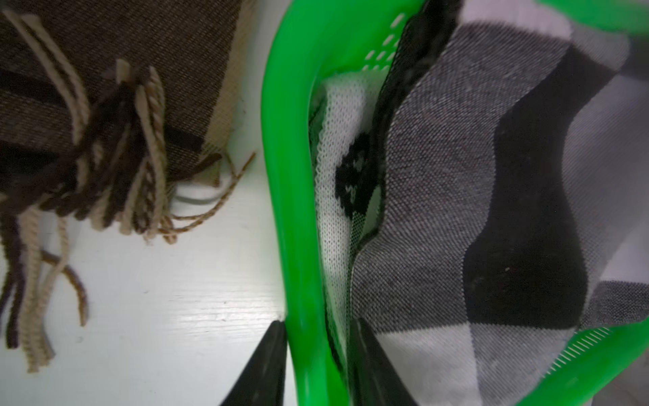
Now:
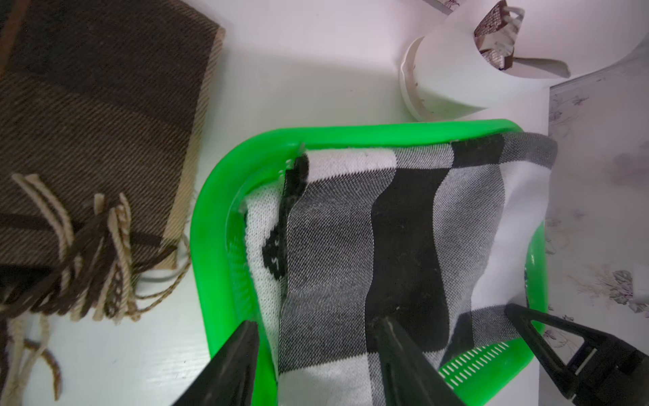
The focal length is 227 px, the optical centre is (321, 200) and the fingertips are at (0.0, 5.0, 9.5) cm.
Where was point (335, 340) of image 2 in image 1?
[425, 302]
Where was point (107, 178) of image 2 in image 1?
[134, 46]
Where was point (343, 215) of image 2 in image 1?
[462, 127]
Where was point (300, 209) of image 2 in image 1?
[414, 103]
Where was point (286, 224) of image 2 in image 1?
[388, 127]
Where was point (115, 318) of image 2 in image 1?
[146, 235]
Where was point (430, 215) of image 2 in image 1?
[560, 149]
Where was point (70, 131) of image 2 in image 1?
out of view
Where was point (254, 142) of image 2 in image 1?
out of view
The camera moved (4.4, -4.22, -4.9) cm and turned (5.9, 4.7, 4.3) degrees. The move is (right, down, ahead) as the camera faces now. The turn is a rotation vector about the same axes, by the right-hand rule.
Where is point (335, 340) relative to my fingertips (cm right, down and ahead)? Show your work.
Match in image 1: (425, 302)
Lens distortion: small
Without the rotation = (425, 302) rotated by (-5.9, -4.7, -4.3) degrees = (416, 320)
Disparity in x = 416 - 335 = 81 px
Pixels from centre = 416 - 321 = 95 px
Depth = (focal length · move right - pixels from centre · move ahead) / disparity = (227 · 4.4 - 95 · (-4.9)) / 81 = (998.8 - (-465.5)) / 81 = 1464.3 / 81 = 18.1 cm
Right of the camera ≈ 1.1 cm
Down from the camera ≈ 10.5 cm
From the fingertips = (right, down, depth) - fingertips = (1.1, 10.5, 18.1) - (0.0, 5.0, 9.5) = (1.1, 5.5, 8.6) cm
Between the fingers? no
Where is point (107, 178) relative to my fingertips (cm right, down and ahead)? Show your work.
Match in image 1: (134, 46)
Lens distortion: small
Without the rotation = (134, 46) rotated by (-5.9, -4.7, -4.3) degrees = (103, 83)
Disparity in y = 83 - 178 = -95 px
Pixels from centre = 83 - 200 = -117 px
Depth = (focal length · move down - pixels from centre · move ahead) / disparity = (227 · (-4.22) - (-117) · (-4.9)) / (-95) = (-957.94 - 573.3) / (-95) = -1531.24 / (-95) = 16.1 cm
Right of the camera ≈ -15.2 cm
Down from the camera ≈ -1.4 cm
From the fingertips = (right, down, depth) - fingertips = (-15.2, -1.4, 16.1) - (0.0, 5.0, 9.5) = (-15.2, -6.4, 6.6) cm
Between the fingers? no
